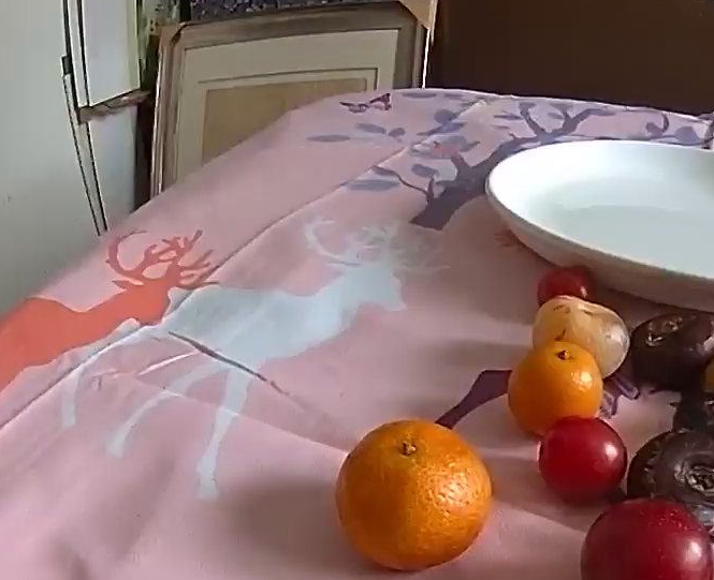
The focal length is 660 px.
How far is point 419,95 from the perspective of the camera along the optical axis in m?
0.765

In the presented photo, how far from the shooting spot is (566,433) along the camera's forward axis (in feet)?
0.674

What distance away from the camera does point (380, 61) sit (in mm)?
1321

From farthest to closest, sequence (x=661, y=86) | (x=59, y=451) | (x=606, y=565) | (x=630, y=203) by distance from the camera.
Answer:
(x=661, y=86) > (x=630, y=203) > (x=59, y=451) > (x=606, y=565)

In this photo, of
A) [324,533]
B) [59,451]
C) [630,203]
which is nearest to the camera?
[324,533]

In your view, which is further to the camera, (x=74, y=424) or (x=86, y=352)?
(x=86, y=352)

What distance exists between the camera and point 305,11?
4.518 ft

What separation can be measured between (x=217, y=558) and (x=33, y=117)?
1.330 metres

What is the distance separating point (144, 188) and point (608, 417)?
1.559m

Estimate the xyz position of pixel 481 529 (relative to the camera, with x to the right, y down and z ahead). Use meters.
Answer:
(0.036, 0.072, 0.186)

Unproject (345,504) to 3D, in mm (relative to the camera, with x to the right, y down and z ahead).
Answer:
(-5, 62, 185)

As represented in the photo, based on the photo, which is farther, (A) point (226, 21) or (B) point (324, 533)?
(A) point (226, 21)

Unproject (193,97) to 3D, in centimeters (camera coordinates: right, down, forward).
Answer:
(-39.3, -45.5, 147.4)

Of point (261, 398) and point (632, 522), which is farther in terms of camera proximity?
point (261, 398)

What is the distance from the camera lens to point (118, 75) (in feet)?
4.793

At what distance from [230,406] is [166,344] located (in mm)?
68

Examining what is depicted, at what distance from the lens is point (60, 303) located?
1.177ft

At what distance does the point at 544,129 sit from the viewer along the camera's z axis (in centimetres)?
62.7

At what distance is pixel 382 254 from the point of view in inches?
15.32

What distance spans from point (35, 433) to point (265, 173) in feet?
1.048

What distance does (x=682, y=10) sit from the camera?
1.119 meters

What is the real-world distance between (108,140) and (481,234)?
1.312 m

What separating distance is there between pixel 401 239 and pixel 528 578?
25.7 centimetres
